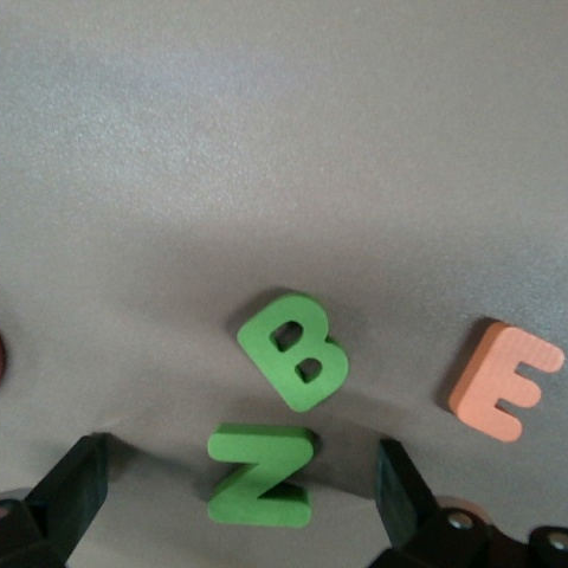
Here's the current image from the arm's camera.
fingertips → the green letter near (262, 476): 3 cm.
